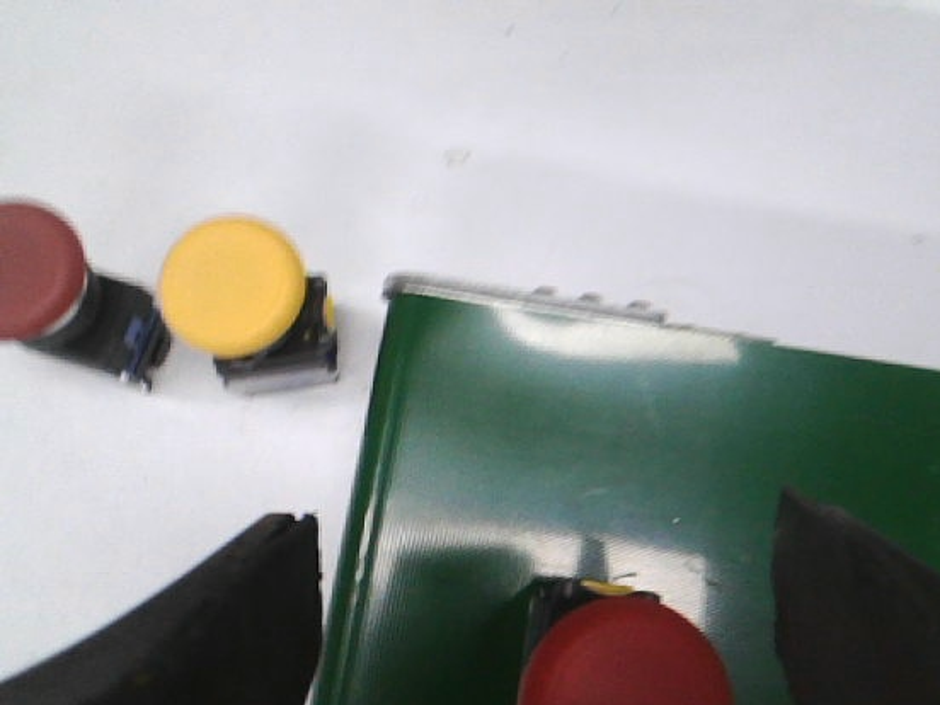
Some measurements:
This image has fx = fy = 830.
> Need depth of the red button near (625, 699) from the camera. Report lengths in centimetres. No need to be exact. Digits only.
14
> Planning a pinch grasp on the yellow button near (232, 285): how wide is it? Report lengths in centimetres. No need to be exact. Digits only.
4
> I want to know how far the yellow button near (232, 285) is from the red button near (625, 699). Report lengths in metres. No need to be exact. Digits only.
0.15
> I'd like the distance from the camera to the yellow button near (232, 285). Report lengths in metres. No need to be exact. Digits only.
0.22
